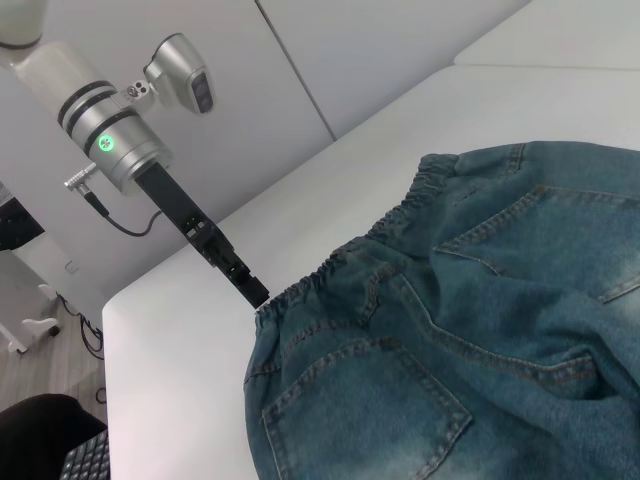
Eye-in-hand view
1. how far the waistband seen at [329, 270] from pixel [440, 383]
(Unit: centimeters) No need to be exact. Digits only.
17
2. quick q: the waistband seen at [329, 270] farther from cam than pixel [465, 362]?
yes
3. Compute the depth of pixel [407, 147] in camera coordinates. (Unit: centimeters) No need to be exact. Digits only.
70
